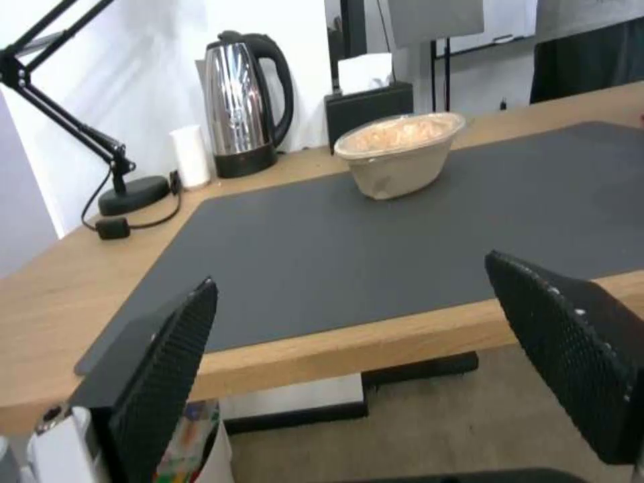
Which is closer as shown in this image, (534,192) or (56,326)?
(56,326)

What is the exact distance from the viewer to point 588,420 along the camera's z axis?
0.08 metres

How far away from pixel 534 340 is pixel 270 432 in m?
1.30

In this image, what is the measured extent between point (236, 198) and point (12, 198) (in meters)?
0.67

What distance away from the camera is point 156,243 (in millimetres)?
485

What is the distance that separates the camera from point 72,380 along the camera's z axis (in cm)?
26.0

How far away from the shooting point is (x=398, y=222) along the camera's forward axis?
1.362ft

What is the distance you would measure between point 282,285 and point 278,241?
9.6 cm

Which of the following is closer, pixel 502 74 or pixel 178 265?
pixel 178 265

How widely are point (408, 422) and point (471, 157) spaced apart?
0.88 meters

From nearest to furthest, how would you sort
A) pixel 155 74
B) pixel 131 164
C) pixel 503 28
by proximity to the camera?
pixel 131 164
pixel 155 74
pixel 503 28

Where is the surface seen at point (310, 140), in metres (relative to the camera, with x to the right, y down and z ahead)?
(-0.041, -0.208, 0.876)

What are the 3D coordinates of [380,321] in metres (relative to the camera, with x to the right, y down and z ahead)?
(0.044, 0.047, 0.264)

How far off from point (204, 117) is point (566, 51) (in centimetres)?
116.0

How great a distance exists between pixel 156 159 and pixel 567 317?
3.125 feet

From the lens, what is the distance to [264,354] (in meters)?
0.25

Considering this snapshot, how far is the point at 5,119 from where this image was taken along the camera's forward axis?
80.9 cm

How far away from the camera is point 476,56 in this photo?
2.57 meters

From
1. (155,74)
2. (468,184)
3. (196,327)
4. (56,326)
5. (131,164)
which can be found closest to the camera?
(196,327)

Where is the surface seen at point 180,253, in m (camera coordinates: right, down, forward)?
(-0.194, 0.010, 0.435)

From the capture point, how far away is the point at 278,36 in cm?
80.0

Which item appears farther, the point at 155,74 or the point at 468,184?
the point at 155,74

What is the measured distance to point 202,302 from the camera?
0.341 feet
